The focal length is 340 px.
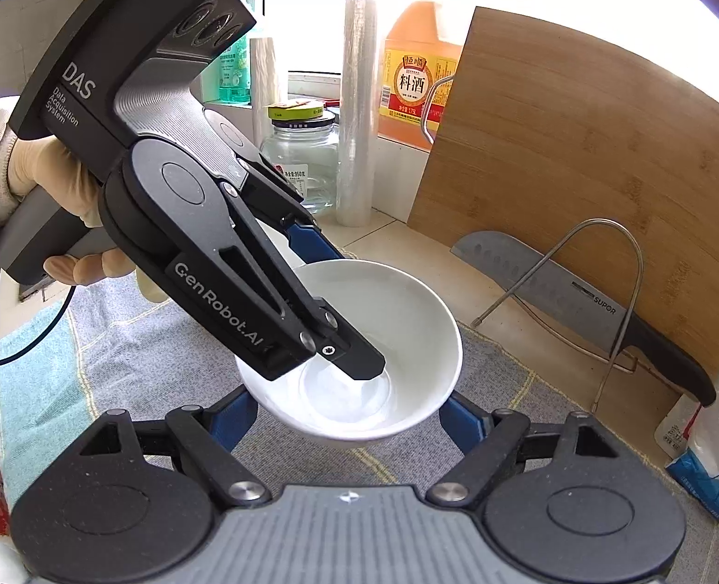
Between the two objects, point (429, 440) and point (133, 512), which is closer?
point (133, 512)

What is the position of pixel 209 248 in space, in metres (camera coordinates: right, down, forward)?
(-0.039, -0.012, 0.083)

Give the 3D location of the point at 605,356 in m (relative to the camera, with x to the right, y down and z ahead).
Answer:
(0.229, 0.056, 0.258)

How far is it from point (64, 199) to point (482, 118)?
1.025 ft

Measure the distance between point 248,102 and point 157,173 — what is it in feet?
2.305

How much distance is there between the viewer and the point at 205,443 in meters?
0.069

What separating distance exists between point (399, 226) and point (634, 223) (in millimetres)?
298

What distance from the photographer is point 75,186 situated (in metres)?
0.090

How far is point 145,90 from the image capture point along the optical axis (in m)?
0.087

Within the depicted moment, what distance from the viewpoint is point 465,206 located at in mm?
305

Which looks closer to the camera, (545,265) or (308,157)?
(545,265)

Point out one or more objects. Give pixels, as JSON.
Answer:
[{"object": "glass jar", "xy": [305, 160]}]

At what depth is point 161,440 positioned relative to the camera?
7.7cm

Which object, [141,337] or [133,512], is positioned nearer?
[133,512]

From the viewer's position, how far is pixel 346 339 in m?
0.127

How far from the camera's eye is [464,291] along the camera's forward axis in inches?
14.26

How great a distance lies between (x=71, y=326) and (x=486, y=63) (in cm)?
49.8

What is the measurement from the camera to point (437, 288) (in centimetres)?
36.1
